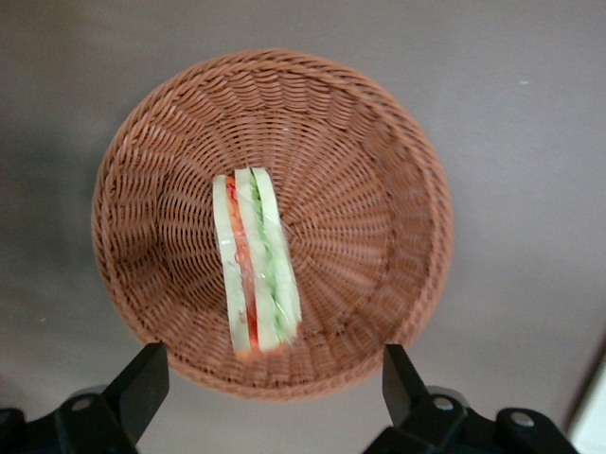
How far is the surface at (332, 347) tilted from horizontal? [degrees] 58
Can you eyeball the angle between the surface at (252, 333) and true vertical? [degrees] 61
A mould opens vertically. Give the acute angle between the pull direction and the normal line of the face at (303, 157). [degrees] 5
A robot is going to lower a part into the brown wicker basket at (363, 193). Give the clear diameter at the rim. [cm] 27.2
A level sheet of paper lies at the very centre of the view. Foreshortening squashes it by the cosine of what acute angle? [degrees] 12
